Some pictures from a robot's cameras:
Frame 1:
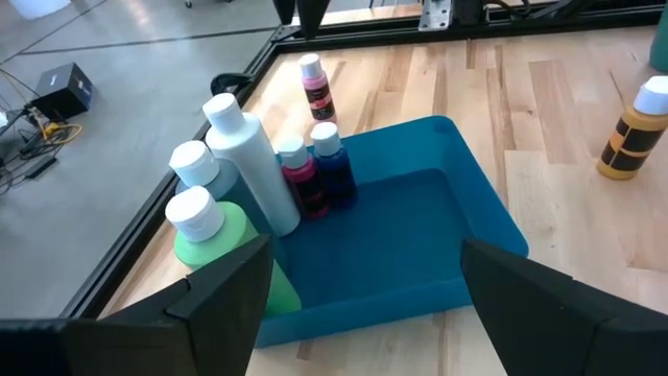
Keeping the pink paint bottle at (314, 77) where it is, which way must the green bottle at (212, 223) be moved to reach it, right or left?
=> Right
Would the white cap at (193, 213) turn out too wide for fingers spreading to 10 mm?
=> Yes
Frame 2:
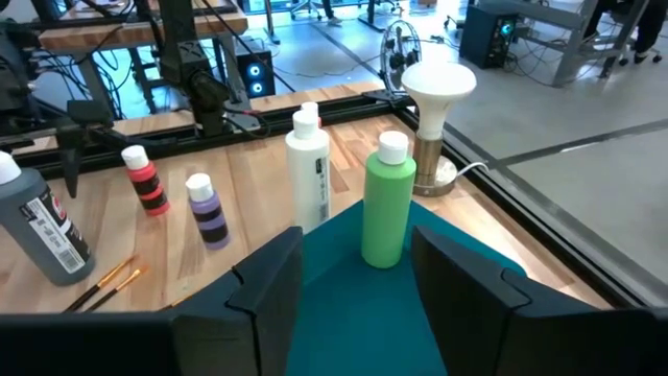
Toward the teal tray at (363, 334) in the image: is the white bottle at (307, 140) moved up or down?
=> Down
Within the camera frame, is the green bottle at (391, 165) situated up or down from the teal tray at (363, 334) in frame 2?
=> Up
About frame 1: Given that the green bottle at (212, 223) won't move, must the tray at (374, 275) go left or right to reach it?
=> Left
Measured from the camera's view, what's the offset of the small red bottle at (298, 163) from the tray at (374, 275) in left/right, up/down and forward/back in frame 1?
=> Left by 73 mm, up by 107 mm, back by 1 mm
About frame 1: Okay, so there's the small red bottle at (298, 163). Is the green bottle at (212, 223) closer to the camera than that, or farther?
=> Closer
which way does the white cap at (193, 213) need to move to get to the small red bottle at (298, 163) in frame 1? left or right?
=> Right
